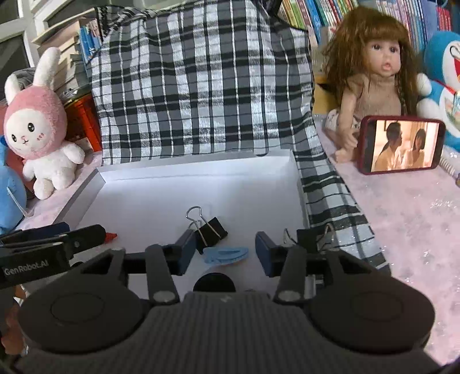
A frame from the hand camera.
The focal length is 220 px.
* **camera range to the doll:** 23.0 centimeters.
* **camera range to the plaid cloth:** 32.7 centimeters.
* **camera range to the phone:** 22.0 centimeters.
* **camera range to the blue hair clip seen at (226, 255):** 18.3 centimeters.
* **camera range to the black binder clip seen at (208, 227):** 20.5 centimeters.
